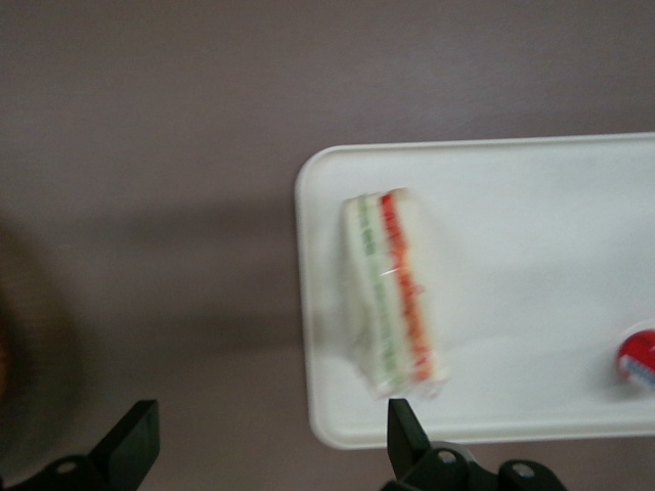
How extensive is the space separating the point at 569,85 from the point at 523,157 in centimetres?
6.1

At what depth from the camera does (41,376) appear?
1.139 ft

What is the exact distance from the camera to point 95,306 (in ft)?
1.098

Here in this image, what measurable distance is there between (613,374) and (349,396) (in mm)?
234

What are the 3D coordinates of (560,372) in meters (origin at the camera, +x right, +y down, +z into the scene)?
(0.203, 0.108, 0.348)

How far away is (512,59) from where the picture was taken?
0.295 meters

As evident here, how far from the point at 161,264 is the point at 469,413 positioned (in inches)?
11.77

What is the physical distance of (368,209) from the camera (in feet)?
1.011

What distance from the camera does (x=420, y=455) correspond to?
0.111 metres

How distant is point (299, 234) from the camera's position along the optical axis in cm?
32.3

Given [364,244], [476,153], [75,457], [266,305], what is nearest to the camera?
[75,457]

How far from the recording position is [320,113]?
0.303 m

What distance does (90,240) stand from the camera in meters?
0.323

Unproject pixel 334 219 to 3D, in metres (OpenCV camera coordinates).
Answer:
(0.003, -0.025, 0.319)

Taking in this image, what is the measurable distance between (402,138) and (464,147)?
0.159 ft

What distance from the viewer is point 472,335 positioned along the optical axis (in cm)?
34.0

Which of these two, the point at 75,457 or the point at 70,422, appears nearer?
the point at 75,457

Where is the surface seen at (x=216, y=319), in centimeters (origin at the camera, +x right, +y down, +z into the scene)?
(-9.7, 5.9, 33.9)

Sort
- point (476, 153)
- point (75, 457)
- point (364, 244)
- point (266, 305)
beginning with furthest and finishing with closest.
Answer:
1. point (266, 305)
2. point (476, 153)
3. point (364, 244)
4. point (75, 457)

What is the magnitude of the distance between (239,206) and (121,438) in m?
0.223

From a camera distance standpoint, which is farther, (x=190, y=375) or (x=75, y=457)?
(x=190, y=375)

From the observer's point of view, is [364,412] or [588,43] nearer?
[588,43]

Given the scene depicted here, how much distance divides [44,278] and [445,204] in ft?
1.103
